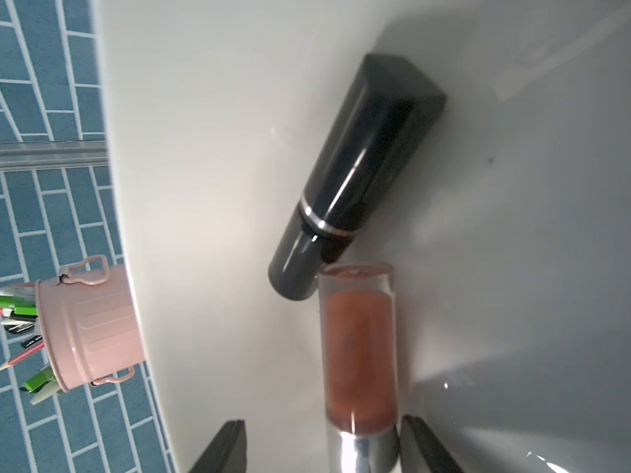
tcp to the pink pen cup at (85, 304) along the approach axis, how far 14.7 cm from the fingertips.
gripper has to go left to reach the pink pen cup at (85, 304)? Yes
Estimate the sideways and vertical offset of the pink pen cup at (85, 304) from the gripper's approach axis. Go 18.9 cm left and 6.1 cm down.
